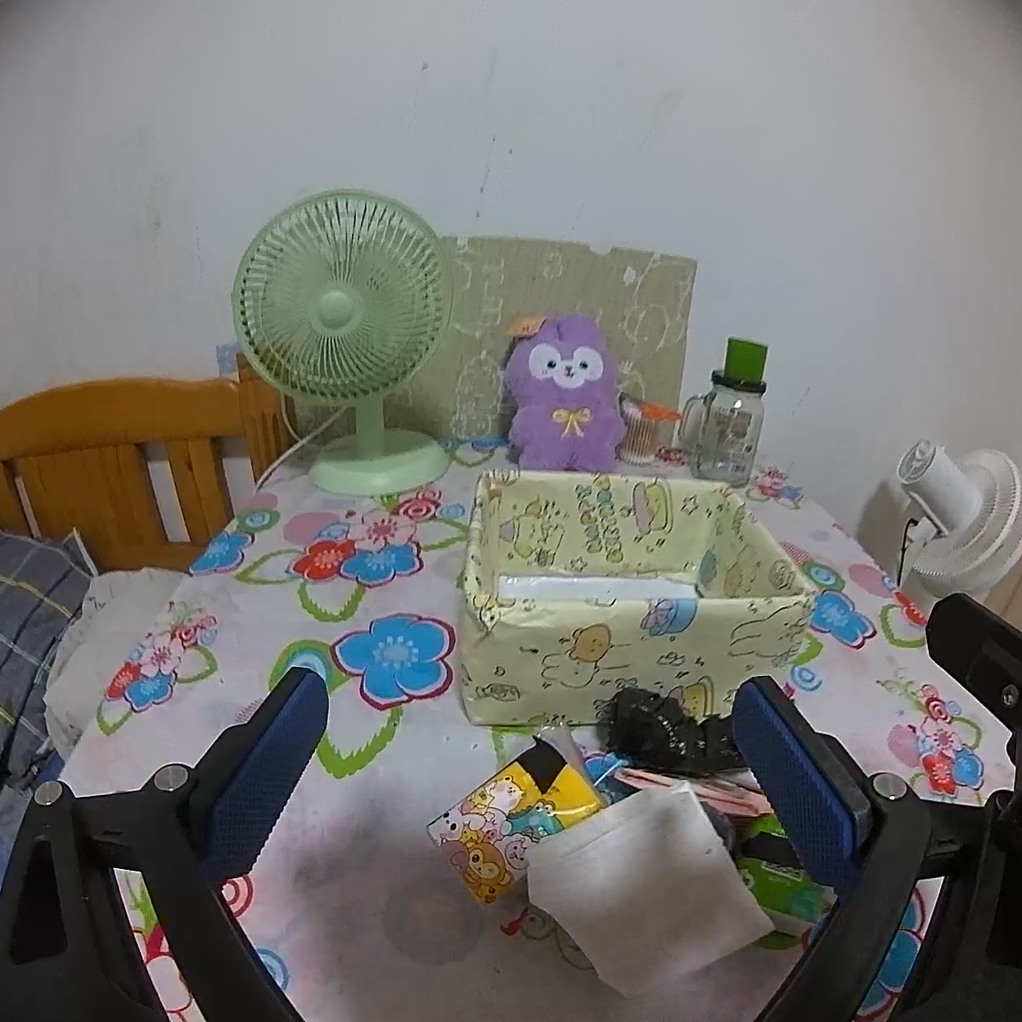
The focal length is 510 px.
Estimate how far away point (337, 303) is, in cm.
39.0
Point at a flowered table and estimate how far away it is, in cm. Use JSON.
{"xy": [260, 613], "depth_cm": 35.4}
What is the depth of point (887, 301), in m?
0.620
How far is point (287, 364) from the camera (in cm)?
42.2
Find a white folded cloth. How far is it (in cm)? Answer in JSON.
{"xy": [646, 883], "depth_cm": 15.4}
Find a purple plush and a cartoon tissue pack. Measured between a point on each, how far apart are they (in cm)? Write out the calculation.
Purple plush: pixel (564, 404), depth ≈ 57.1 cm
Cartoon tissue pack: pixel (513, 817), depth ≈ 19.5 cm
Offset across the image ≈ 27.4 cm
Depth offset = 57.1 - 19.5 = 37.6 cm
Total distance = √(offset across the image² + depth offset²) = √(27.4² + 37.6²) = 46.5 cm
